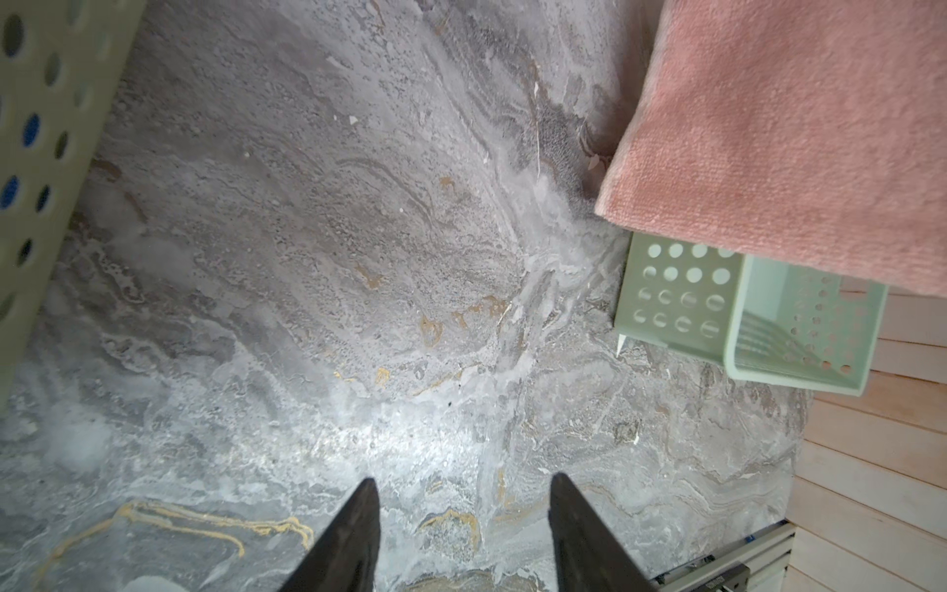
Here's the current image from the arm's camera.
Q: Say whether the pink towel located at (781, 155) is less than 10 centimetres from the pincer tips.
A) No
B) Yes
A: A) No
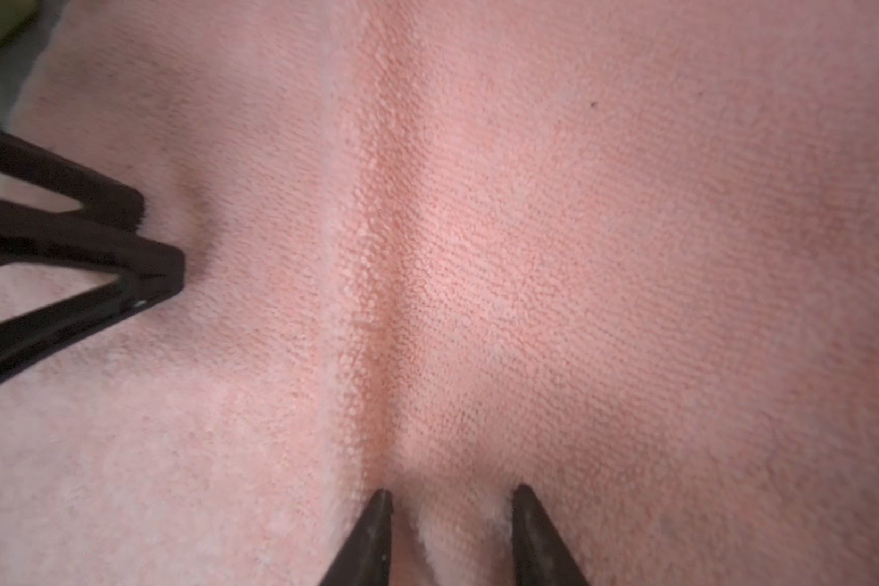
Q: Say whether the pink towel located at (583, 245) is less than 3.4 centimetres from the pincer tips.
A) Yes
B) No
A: B) No
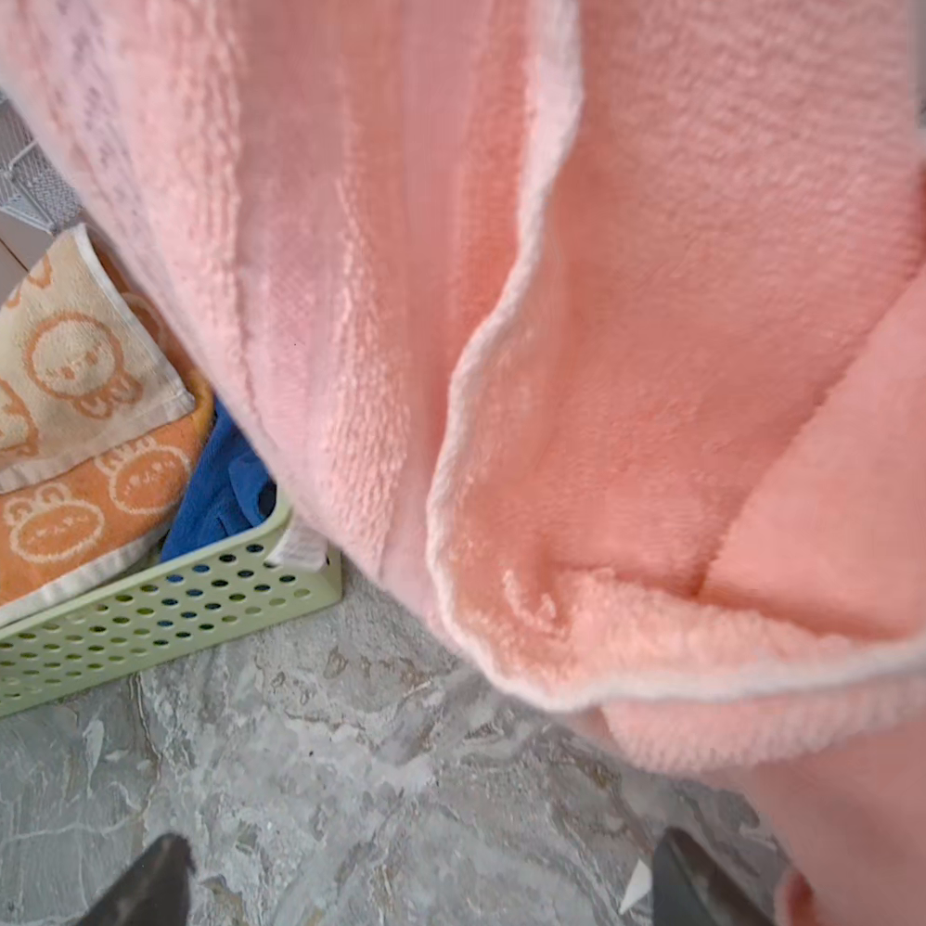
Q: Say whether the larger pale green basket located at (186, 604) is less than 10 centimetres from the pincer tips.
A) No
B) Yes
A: A) No
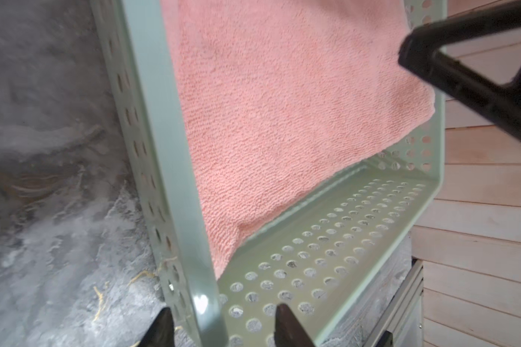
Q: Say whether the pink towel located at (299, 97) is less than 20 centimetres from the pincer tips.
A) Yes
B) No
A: A) Yes
